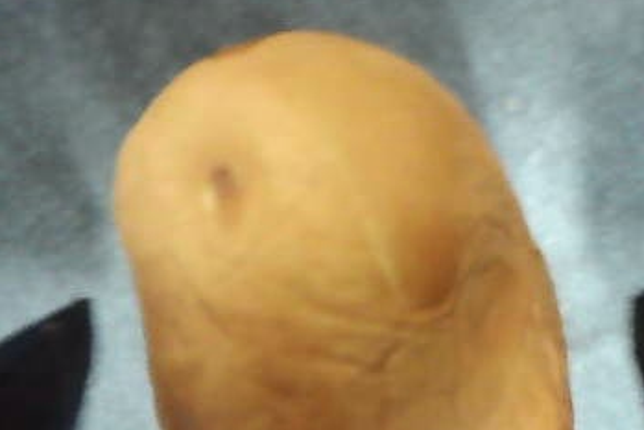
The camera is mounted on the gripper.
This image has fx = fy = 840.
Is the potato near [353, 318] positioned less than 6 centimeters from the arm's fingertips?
yes
